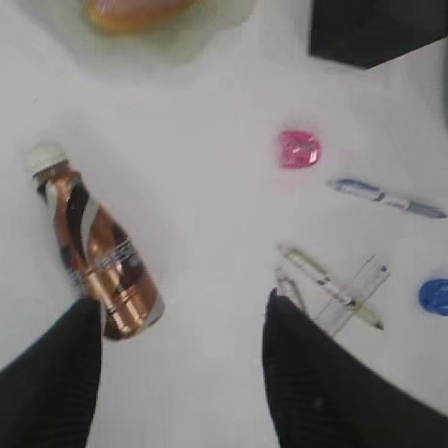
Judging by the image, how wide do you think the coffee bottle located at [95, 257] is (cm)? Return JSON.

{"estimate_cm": 4.9}

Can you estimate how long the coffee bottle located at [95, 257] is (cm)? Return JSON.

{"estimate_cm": 16.3}

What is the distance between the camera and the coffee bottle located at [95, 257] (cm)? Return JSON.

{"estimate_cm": 34.1}

